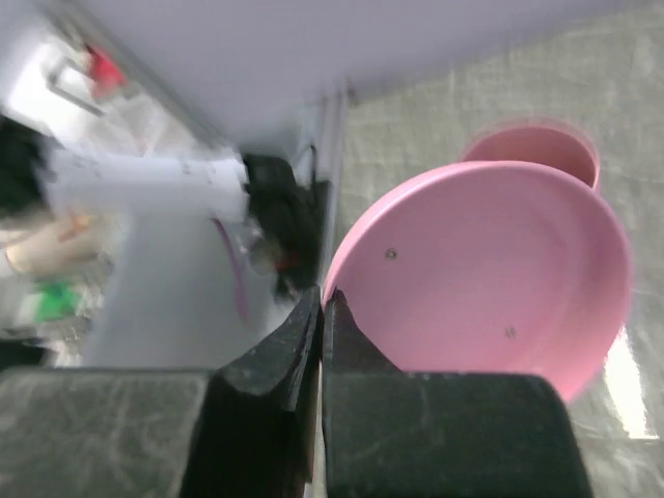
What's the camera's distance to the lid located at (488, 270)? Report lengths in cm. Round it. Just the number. 16
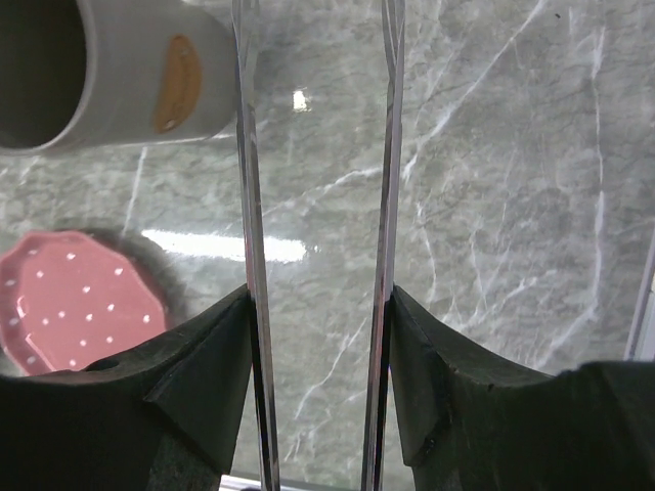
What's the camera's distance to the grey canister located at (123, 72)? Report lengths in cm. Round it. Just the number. 19
